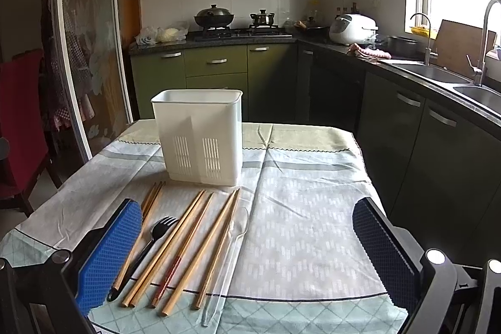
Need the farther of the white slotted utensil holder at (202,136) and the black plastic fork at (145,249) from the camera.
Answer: The white slotted utensil holder is further.
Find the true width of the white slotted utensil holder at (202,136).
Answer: About 14.3 cm.
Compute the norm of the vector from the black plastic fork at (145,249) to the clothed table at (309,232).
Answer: Close to 23.4 cm.
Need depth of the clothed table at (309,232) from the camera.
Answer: About 34.7 cm from the camera.
